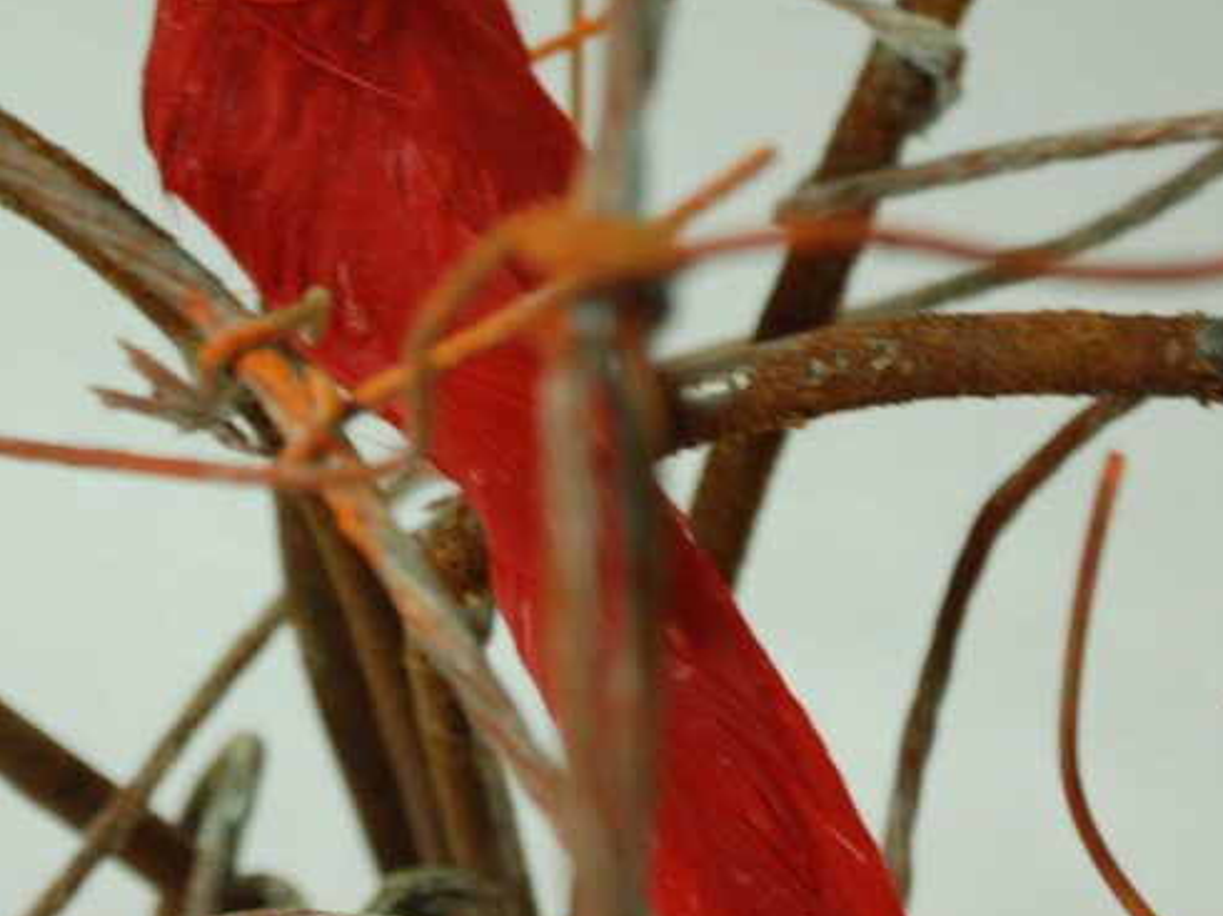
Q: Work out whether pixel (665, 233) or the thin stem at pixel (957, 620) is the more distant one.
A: The thin stem at pixel (957, 620).
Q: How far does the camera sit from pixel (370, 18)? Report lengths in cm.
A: About 40.3 centimeters.
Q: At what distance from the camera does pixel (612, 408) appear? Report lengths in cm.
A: About 30.6 centimeters.
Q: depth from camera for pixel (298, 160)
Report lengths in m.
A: About 0.407 meters.
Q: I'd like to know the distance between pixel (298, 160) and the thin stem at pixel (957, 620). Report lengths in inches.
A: About 4.3 inches.
